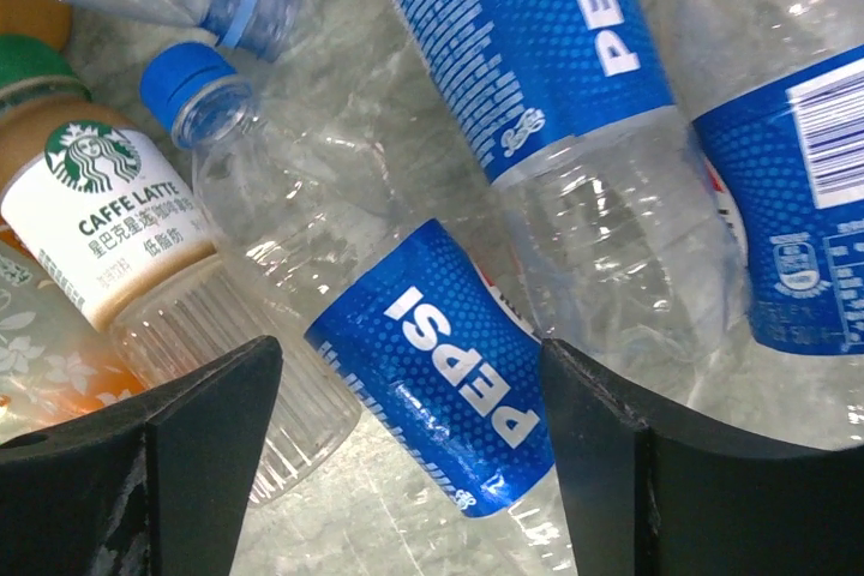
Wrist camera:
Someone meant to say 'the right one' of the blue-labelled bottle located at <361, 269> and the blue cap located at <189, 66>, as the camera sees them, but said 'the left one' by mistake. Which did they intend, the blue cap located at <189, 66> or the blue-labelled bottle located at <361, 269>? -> the blue-labelled bottle
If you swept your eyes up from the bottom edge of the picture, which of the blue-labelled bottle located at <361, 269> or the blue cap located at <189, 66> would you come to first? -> the blue-labelled bottle
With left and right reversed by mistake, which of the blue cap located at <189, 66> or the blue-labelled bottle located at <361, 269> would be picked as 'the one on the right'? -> the blue cap
